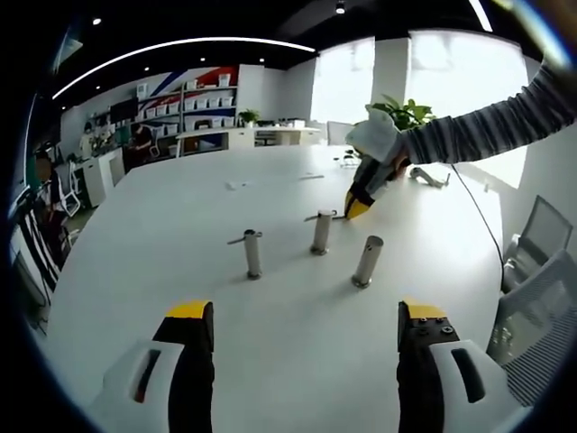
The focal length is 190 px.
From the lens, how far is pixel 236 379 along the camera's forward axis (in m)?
0.11

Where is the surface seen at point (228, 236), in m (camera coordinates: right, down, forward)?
(-0.115, 0.025, 0.286)

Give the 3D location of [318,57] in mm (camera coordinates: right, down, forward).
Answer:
(412, -3888, 3291)

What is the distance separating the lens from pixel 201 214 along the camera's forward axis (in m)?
0.34

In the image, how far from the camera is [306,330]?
0.543 ft

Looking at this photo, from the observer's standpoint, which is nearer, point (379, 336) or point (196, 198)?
point (379, 336)

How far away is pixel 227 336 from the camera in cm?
14.9

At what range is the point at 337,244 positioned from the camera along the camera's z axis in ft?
0.96

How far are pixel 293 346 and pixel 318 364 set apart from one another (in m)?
0.03

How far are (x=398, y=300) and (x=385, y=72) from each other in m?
3.19

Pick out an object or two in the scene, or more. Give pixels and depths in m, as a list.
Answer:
- pins (368, 260): 0.201 m

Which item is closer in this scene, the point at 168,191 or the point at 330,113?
the point at 168,191

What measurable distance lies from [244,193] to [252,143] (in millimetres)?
2657

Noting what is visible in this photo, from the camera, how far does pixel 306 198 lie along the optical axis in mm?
434

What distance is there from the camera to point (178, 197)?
0.40m

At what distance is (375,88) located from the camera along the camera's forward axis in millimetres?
2289

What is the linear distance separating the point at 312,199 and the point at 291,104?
520.3 cm

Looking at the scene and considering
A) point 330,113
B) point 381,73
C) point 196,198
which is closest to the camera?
point 196,198
